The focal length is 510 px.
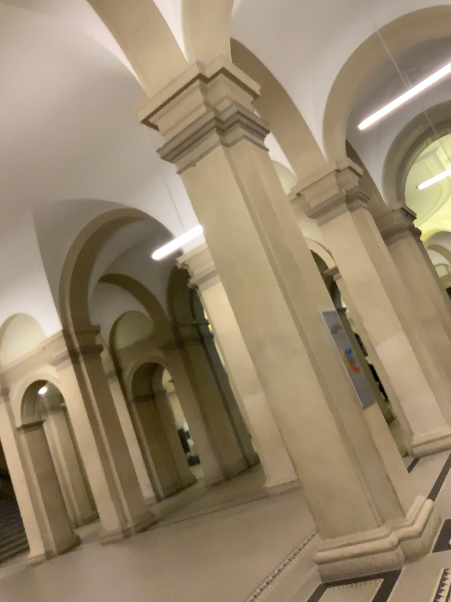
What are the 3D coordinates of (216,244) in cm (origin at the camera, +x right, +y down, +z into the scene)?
(-8, -48, 487)

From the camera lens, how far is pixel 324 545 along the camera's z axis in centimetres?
423

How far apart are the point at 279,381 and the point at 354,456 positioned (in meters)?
0.88

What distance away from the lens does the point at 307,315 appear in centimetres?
452

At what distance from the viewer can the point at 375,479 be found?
4195 mm

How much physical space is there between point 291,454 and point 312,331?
3.57 feet

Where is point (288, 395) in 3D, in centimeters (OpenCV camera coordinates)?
(57, 88, 443)

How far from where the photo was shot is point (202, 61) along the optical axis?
489 centimetres

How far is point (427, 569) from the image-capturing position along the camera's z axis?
3.66 metres

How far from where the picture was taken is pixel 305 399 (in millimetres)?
4359

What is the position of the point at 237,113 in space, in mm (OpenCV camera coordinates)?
(128, -1789, 4980)

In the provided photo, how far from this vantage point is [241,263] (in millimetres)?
4715

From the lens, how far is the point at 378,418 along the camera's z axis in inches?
180

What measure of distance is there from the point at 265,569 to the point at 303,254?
3.04 meters

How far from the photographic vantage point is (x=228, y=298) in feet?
15.8
